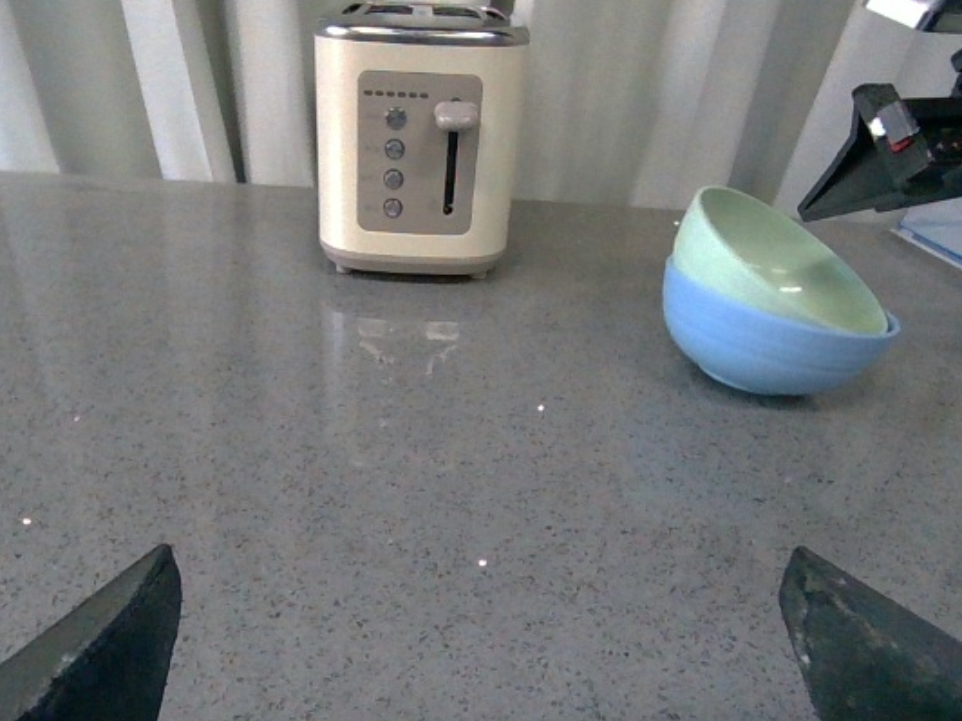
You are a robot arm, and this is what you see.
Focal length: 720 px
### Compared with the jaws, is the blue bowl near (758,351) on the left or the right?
right

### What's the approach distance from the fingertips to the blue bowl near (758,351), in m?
about 0.269 m

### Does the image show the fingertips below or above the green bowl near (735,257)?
below

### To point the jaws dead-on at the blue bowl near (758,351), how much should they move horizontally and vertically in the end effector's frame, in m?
right by 0.178 m, down by 0.088 m

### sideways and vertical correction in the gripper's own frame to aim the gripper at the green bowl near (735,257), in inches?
right by 6.4 in, down by 1.7 in

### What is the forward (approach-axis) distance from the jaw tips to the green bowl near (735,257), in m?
about 0.290 m

